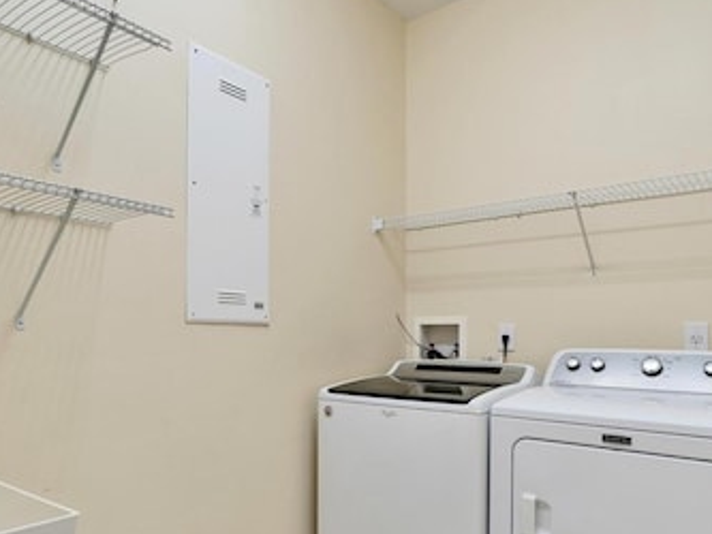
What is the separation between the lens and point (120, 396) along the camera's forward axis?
1643mm

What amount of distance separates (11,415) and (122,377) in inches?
13.4

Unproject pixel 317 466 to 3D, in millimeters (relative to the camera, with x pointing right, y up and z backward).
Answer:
(-170, -842, -2336)

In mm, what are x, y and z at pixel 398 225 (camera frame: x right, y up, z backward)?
(185, 183, -2827)

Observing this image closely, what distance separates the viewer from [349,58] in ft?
9.09

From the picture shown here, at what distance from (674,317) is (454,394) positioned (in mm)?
932

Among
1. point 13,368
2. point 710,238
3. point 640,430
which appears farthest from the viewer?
point 710,238

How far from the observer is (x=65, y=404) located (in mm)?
1495

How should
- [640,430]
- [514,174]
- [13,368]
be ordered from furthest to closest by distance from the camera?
[514,174] > [640,430] > [13,368]

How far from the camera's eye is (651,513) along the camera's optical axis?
1.59m

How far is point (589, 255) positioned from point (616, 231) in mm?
135

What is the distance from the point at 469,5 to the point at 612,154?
1.05 m

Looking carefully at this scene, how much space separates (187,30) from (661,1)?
184cm

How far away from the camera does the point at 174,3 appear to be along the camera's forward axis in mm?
1951

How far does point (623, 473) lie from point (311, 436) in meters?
1.18

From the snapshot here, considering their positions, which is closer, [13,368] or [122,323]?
[13,368]

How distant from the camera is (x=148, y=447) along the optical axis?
170 cm

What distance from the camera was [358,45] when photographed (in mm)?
2834

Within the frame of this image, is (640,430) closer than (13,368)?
No

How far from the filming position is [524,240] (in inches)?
106

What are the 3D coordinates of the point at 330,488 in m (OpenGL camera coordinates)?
(-0.11, -0.88, -2.21)

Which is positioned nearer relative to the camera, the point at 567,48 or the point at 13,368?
the point at 13,368

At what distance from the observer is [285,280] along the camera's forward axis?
228 cm
